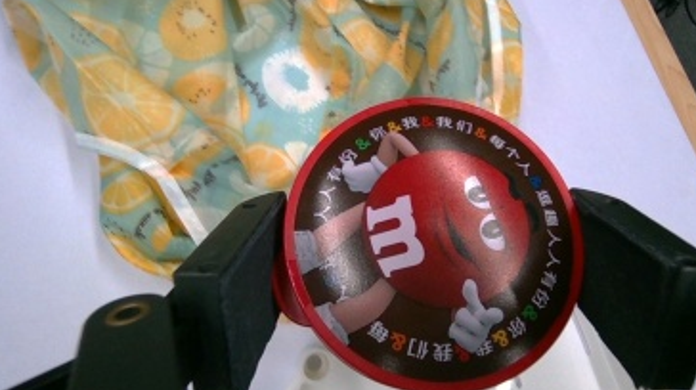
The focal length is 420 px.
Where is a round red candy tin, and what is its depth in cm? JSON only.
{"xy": [435, 249], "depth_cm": 8.8}
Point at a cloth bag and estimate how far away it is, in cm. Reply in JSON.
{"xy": [205, 58], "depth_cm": 24.1}
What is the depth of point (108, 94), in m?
0.19
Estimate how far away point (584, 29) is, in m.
0.36
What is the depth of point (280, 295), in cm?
8.8
